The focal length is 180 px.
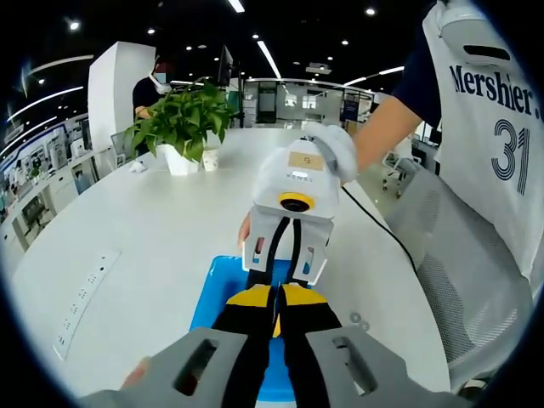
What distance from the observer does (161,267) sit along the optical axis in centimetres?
24.8

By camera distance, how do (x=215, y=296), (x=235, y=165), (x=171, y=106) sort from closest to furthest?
(x=215, y=296), (x=171, y=106), (x=235, y=165)

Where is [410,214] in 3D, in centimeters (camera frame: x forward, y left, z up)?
(32.2, -31.1, -2.1)

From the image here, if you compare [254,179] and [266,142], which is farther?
[266,142]

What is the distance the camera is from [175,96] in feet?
1.513

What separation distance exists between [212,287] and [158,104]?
617mm

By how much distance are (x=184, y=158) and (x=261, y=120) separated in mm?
5649

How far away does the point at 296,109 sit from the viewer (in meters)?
5.274

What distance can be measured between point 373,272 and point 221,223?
1.003ft

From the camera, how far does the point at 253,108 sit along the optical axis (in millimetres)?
5332

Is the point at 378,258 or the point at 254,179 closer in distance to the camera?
the point at 378,258

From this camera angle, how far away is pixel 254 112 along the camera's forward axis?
5402 mm

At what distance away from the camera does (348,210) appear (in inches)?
16.54

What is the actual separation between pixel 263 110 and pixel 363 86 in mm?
3615

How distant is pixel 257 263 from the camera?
16.6 centimetres

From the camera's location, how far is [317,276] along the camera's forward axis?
160 mm

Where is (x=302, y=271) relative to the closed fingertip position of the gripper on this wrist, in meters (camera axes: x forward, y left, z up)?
(0.045, -0.023, -0.004)

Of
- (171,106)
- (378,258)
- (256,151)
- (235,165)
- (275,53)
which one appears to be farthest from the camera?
(275,53)

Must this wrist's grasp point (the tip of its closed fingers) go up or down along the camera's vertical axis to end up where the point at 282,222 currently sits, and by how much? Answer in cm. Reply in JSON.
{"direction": "up", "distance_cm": 4.2}

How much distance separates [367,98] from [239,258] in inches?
267.14

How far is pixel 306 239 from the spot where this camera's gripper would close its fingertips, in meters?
0.067

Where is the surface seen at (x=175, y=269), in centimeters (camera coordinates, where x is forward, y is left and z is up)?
(24.9, 16.2, -10.6)

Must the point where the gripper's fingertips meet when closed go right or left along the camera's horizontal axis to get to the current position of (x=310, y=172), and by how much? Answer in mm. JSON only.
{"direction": "right", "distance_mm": 22}

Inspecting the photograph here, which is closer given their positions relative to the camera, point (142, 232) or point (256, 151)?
point (142, 232)

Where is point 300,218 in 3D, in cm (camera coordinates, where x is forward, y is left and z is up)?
(17.4, -2.6, -1.3)

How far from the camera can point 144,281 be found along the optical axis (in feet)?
0.707

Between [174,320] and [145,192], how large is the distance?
455 mm
